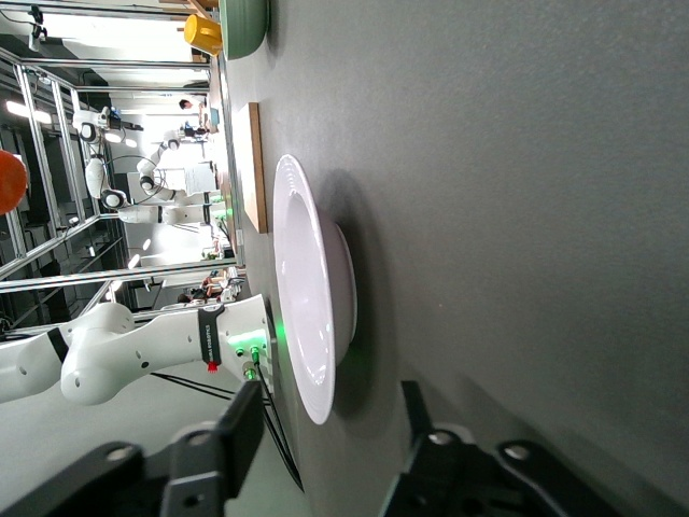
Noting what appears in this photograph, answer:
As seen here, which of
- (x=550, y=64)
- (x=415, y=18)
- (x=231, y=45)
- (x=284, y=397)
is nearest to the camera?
(x=550, y=64)

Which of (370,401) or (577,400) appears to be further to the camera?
(370,401)

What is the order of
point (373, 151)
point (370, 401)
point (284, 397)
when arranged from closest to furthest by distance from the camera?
point (373, 151), point (370, 401), point (284, 397)

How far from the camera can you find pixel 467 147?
161mm

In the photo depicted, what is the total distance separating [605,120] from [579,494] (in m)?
0.090

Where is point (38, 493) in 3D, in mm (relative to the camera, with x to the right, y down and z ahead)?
(-70, 53, 94)

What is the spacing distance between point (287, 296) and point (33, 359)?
0.633 m

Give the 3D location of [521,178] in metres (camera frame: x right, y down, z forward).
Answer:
(0.057, -0.027, 0.136)

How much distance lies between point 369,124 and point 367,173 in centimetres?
3.0

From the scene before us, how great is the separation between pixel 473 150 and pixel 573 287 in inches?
2.55

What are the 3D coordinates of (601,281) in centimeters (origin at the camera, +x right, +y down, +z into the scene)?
(6.9, 0.6, 11.2)

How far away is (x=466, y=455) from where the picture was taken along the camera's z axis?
111 millimetres

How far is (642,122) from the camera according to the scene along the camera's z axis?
0.097 metres

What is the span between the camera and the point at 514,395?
15.0 centimetres

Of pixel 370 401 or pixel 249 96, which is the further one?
pixel 249 96

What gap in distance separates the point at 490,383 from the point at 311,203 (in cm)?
15.0

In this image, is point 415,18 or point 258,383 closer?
point 258,383

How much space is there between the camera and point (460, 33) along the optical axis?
15.8cm

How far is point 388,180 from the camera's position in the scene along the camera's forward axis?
23.4cm

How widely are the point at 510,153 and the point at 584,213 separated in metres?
0.035

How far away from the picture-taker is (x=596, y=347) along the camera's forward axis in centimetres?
11.4

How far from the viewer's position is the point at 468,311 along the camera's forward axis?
17.1 centimetres

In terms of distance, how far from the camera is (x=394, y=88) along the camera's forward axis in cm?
21.5
